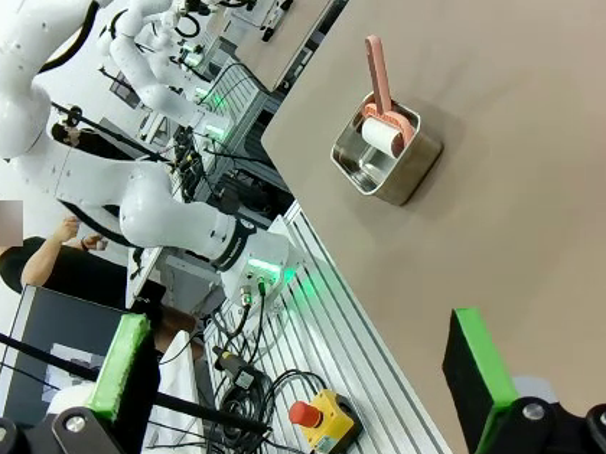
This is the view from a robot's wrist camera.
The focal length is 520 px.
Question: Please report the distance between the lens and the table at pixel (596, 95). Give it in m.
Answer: About 0.476 m

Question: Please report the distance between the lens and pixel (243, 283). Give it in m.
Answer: About 1.169 m

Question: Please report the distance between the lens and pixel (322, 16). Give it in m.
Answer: About 2.030 m

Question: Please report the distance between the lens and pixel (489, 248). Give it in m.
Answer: About 0.531 m

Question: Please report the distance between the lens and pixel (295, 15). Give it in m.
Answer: About 2.329 m

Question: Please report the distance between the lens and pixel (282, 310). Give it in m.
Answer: About 1.141 m

